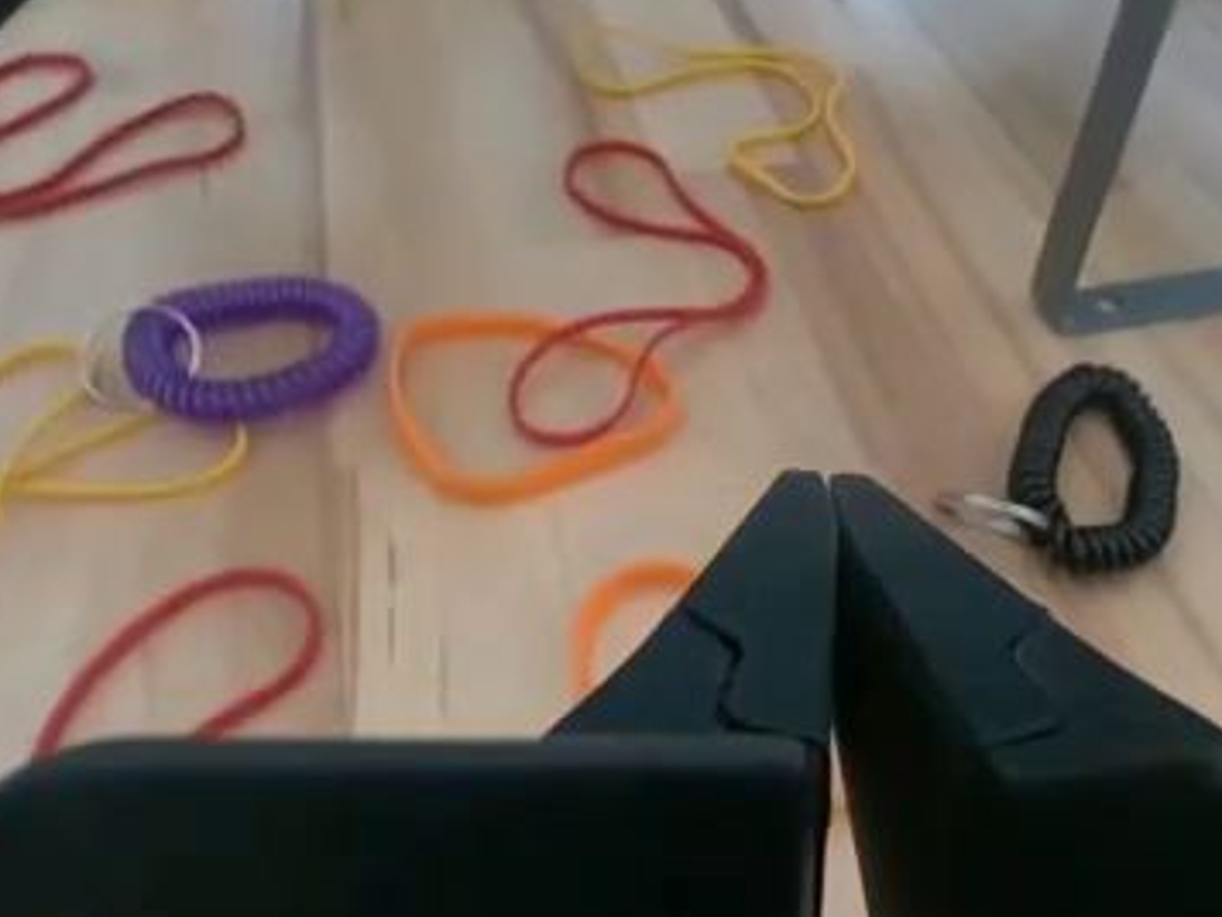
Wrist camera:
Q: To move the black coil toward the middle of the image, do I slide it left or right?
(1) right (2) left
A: 2
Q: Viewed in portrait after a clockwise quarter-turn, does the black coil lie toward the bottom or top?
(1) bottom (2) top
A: 1
